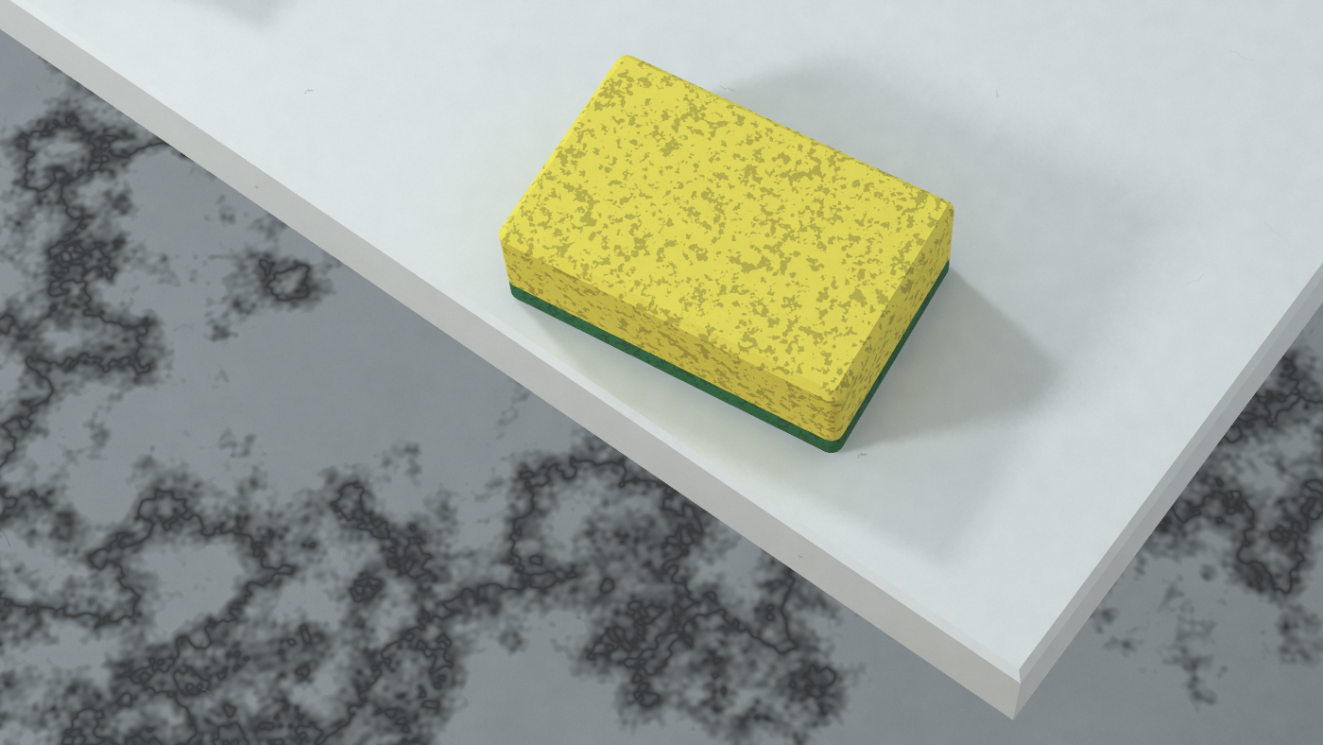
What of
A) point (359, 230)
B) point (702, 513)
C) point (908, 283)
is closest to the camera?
point (908, 283)

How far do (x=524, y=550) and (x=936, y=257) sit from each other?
853mm

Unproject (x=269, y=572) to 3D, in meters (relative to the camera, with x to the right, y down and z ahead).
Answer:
(-0.223, 0.114, 1.479)

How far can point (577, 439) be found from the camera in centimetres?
150.7

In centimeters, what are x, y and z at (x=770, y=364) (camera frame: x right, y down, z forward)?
(2.6, -0.2, 62.5)

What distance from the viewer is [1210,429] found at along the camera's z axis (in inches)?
25.52

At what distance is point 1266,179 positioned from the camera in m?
0.677

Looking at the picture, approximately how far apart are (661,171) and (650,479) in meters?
0.850

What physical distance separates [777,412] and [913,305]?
44 mm

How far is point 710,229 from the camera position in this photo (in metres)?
0.642

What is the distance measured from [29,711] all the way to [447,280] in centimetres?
85.4

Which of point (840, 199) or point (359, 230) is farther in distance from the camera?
point (359, 230)

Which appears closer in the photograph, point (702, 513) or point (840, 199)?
point (840, 199)

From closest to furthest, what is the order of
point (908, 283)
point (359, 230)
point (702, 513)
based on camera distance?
point (908, 283) < point (359, 230) < point (702, 513)

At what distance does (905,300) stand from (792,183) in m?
0.041

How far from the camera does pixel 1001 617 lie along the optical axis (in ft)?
2.052

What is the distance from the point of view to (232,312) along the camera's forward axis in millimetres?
1558

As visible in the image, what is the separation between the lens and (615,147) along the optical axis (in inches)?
25.76

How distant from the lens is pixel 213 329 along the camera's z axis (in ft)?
5.095

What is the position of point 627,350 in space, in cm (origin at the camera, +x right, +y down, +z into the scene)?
(-0.9, -0.6, 66.1)

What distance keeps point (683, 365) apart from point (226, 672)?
858 mm

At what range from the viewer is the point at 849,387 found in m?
0.623

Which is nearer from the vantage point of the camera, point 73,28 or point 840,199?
point 840,199
